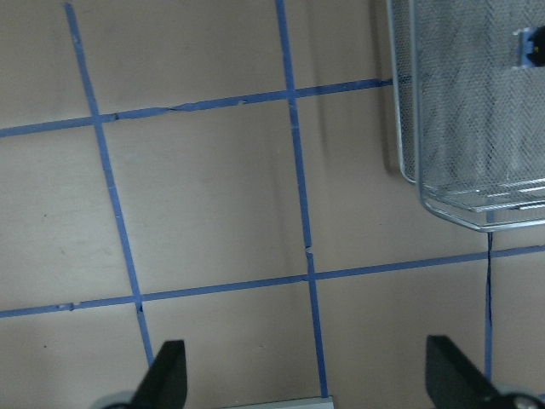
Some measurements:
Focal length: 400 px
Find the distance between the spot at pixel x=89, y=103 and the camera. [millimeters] ~475 mm.
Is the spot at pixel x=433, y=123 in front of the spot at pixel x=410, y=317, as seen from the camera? Yep.
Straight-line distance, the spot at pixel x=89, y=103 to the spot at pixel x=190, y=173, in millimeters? ~144 mm.
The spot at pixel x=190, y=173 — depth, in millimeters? ~499 mm.
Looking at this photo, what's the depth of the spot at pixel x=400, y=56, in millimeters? ~465 mm.
